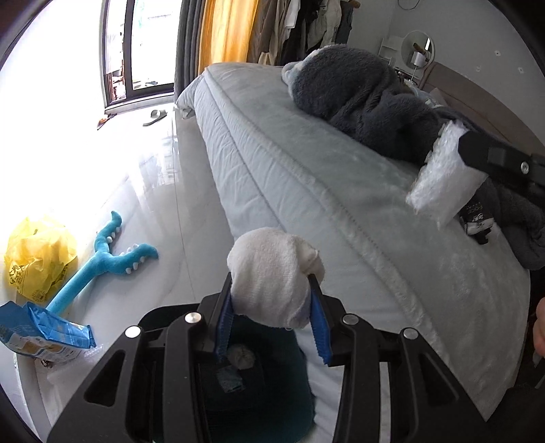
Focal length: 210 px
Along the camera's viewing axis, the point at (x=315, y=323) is 9 cm out.
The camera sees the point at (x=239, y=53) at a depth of 129 cm.
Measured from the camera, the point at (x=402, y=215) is 19 cm away.
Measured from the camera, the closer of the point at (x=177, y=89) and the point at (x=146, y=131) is the point at (x=146, y=131).
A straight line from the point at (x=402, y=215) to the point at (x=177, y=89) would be 183 cm long.
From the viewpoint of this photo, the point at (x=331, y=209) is 20 cm away.
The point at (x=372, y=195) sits 20 cm from the camera.
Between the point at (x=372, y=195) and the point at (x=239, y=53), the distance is 182 cm.
